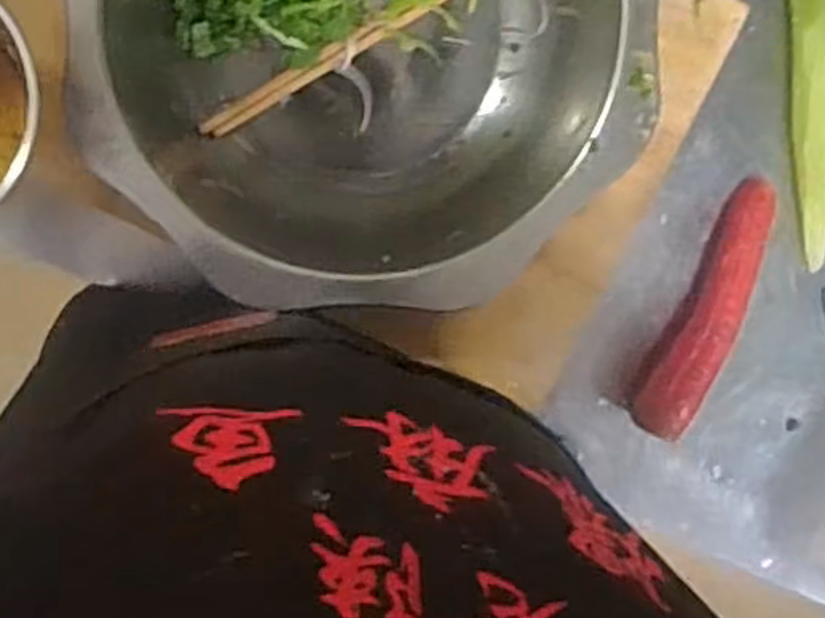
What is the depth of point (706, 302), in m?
0.624
